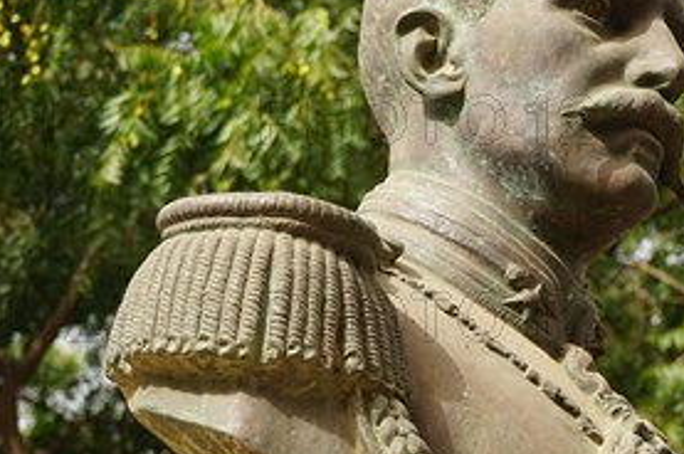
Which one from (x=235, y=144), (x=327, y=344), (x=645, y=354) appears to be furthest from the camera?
(x=645, y=354)

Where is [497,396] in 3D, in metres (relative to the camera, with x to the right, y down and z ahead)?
(0.29, 0.32, 4.49)

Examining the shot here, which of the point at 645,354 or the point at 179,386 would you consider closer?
the point at 179,386

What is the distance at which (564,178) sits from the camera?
4.75 metres

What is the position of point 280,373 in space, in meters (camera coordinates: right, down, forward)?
(-0.11, 0.25, 4.08)

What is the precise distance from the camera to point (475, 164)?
15.8 feet

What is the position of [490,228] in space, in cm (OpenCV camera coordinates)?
(30, 0, 476)

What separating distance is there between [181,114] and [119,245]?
1.50 meters

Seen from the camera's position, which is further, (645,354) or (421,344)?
(645,354)

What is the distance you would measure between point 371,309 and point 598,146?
75 centimetres

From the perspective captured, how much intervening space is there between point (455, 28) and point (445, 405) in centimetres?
88

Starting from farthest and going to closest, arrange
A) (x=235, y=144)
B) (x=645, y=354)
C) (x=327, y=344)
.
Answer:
(x=645, y=354)
(x=235, y=144)
(x=327, y=344)

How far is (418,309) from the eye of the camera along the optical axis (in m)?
4.55

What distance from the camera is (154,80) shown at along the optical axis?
33.0 ft

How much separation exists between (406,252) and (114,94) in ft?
20.7

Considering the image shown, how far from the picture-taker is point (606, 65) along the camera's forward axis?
4755mm

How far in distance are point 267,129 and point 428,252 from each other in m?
4.79

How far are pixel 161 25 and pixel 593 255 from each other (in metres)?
6.01

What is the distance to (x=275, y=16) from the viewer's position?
9887 mm

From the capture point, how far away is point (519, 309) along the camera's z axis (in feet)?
15.5

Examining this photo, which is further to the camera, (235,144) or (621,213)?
(235,144)

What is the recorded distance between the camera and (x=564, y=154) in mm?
4737

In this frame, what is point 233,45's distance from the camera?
9.81 m
